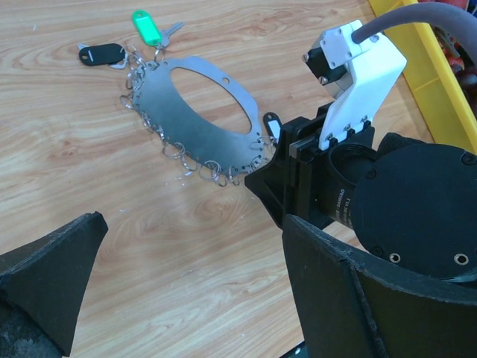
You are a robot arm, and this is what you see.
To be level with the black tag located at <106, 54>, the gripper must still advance 9.4 inches.
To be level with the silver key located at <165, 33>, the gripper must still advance 11.5 inches.
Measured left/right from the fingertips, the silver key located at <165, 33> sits 1.2 inches to the left.
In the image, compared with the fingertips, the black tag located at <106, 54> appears higher.
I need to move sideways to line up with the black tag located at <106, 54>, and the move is 3.6 inches to the left.
